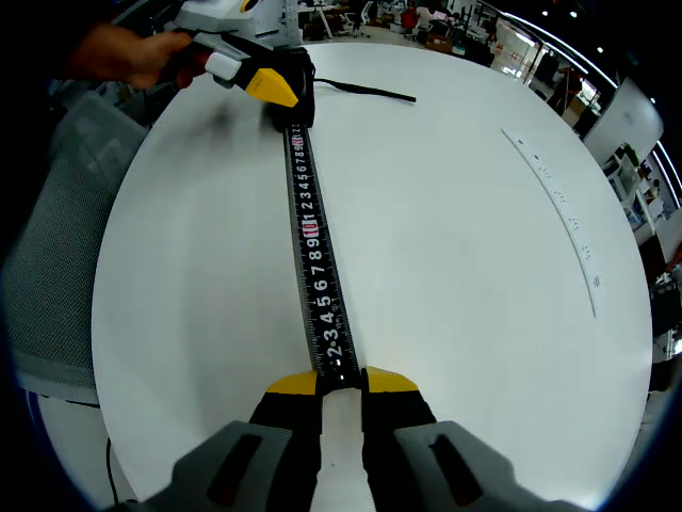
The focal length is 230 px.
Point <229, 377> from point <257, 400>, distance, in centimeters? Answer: 2.3cm
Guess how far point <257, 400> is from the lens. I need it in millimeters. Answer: 114mm
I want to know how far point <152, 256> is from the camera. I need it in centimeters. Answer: 14.5cm
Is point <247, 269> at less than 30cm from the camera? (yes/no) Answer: yes
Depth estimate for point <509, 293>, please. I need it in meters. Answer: 0.144m
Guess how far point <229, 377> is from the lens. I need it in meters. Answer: 0.118m
